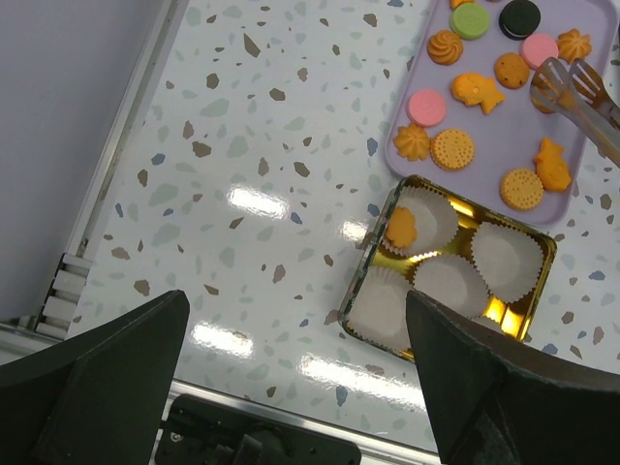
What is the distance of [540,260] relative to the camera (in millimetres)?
388

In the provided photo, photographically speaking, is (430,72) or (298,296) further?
(430,72)

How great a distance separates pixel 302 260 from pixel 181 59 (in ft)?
0.880

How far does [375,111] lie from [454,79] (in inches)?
3.93

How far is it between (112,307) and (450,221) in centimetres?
36.6

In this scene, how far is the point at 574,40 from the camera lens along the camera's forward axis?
0.445 m

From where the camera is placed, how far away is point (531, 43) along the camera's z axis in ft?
1.469

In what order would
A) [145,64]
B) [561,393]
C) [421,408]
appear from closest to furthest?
[561,393] < [421,408] < [145,64]

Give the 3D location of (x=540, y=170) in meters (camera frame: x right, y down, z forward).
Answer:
(0.254, -0.074, 0.425)

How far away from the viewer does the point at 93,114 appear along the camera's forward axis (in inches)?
16.17

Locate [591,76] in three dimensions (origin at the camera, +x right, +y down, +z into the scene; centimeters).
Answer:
(28.3, -16.4, 38.4)

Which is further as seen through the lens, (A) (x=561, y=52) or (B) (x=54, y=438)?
(A) (x=561, y=52)

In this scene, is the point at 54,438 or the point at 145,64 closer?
the point at 54,438

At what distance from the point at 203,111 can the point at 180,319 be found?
341 mm

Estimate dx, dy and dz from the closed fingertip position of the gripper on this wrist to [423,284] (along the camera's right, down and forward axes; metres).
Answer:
(0.119, 0.026, 0.240)

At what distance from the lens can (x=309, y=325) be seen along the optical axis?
40.3 centimetres

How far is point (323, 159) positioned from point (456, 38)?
214 millimetres

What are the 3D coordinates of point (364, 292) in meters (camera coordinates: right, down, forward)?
(0.051, 0.059, 0.398)

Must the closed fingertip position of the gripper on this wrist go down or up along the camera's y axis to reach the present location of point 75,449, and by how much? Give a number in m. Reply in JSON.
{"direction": "down", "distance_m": 0.020}

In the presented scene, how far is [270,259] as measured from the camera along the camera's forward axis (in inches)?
16.11

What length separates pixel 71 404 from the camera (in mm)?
76

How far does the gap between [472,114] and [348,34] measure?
174mm

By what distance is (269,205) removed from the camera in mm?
416

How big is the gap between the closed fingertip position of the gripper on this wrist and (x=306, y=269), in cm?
26.2

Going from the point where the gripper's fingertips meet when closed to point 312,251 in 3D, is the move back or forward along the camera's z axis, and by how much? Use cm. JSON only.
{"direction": "forward", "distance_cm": 26.4}

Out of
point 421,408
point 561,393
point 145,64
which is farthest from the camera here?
point 145,64

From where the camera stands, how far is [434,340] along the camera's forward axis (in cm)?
11.5
